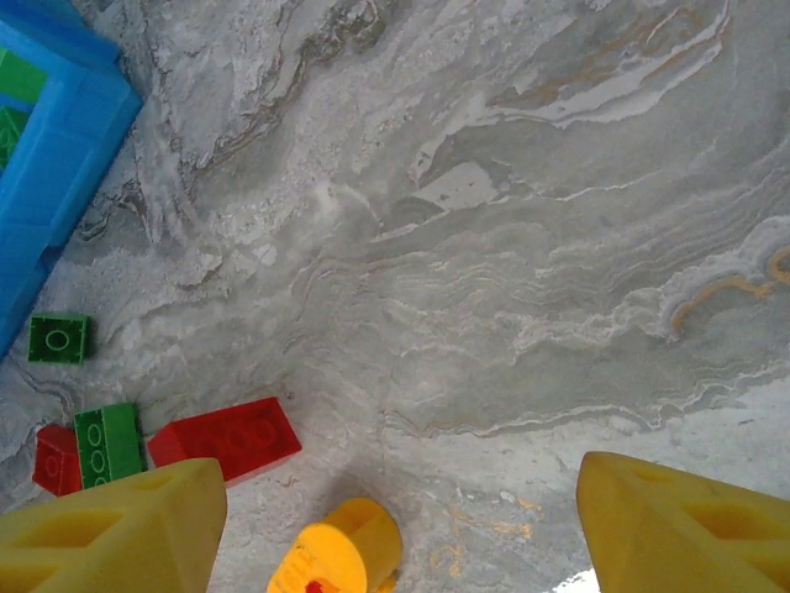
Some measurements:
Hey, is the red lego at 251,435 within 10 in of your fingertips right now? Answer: Yep
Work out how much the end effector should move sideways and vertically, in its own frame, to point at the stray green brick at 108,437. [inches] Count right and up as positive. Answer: (-6.8, -4.9)
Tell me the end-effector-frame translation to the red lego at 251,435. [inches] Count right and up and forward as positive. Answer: (-2.7, -3.2, 4.2)
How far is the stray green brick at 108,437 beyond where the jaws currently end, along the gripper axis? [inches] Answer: 6.0
